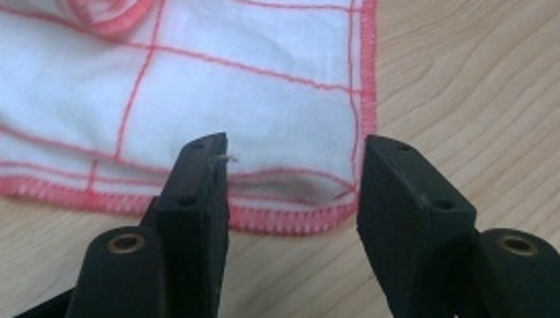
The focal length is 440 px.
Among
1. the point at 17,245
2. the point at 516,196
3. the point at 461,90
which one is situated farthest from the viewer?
the point at 461,90

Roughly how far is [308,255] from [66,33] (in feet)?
0.378

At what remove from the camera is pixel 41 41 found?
0.153 m

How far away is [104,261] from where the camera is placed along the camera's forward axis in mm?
65

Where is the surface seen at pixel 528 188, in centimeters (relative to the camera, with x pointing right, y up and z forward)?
(8.8, -1.1, 16.2)

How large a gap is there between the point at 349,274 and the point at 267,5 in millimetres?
120

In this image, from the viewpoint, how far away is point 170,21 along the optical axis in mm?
167

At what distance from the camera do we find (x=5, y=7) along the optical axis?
148mm

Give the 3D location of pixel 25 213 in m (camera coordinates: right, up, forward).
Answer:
(-0.086, -0.018, 0.143)

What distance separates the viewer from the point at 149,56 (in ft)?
0.526

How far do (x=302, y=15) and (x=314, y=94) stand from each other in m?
0.046

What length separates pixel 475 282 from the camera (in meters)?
0.070

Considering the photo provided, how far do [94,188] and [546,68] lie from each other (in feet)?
0.617

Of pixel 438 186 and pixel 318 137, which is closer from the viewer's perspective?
pixel 438 186

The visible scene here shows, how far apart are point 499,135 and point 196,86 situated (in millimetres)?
116

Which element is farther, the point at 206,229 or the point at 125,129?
the point at 125,129

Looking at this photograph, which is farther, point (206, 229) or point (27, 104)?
point (27, 104)

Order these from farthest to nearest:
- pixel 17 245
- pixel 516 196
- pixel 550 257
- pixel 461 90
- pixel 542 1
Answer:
pixel 542 1 > pixel 461 90 > pixel 516 196 > pixel 17 245 > pixel 550 257

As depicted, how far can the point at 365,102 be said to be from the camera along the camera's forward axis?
17.4 cm

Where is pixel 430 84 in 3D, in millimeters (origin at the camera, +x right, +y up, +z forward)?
(61, 30, 183)

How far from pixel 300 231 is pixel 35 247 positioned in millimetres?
86

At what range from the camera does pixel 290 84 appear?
169 millimetres

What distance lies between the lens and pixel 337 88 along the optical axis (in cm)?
17.4
